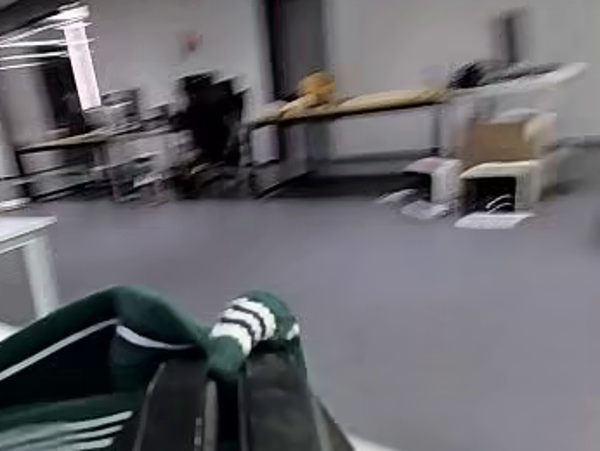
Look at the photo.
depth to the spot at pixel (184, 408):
0.07 m
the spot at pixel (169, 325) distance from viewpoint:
0.10 m
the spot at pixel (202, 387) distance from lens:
0.08 m
